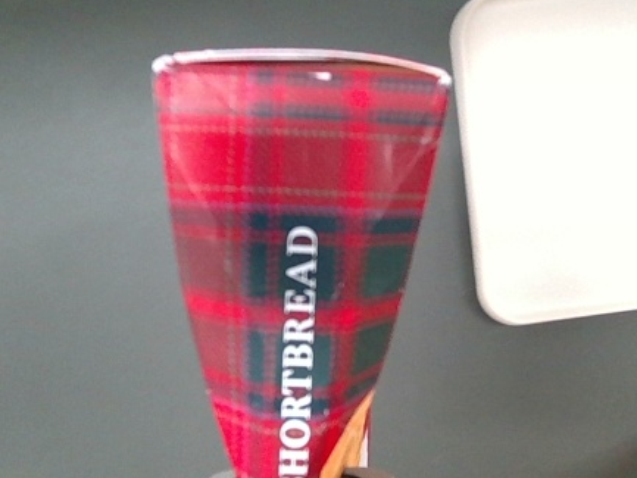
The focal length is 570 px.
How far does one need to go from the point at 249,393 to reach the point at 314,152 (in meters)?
0.042

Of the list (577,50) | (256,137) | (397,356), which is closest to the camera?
(256,137)

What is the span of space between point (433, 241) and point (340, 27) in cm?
18.7

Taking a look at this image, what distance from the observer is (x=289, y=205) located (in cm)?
8.8

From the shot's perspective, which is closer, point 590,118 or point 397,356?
point 590,118

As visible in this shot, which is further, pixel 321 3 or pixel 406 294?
pixel 406 294

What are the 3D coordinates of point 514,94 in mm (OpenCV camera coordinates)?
(155, -114, 447)

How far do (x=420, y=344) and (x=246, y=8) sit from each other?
31.0 centimetres

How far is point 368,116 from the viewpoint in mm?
86

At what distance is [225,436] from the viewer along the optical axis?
0.100 meters

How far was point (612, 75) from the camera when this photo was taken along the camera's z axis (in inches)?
17.35

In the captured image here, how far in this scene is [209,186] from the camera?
89 mm

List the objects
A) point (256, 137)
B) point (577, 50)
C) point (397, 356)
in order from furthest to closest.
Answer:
1. point (397, 356)
2. point (577, 50)
3. point (256, 137)

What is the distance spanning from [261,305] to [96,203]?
433mm

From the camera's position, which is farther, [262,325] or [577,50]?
[577,50]

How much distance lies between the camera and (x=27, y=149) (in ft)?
1.582

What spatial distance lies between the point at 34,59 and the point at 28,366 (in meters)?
0.263

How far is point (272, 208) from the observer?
0.088m

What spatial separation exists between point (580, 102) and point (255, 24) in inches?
10.40

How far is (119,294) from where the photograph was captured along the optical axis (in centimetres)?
49.8

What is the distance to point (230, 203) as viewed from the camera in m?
0.089

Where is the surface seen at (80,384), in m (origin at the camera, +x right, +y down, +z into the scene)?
(-0.212, 0.130, 0.514)

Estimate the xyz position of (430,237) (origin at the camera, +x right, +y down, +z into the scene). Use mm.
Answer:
(93, -1, 473)
